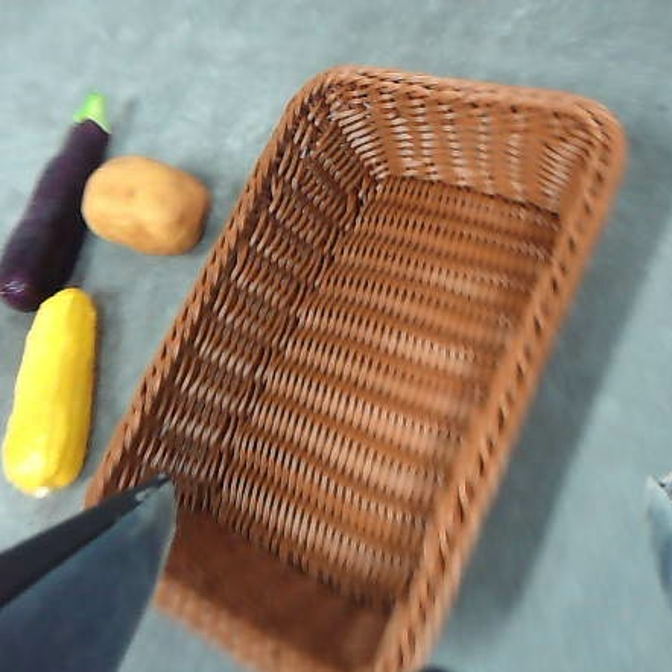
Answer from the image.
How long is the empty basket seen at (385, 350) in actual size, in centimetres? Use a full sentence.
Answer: The maximum extent of the empty basket seen at (385, 350) is roughly 28.8 cm.
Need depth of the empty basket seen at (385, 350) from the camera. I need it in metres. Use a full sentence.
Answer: The distance between the lens and the empty basket seen at (385, 350) is 0.374 m.
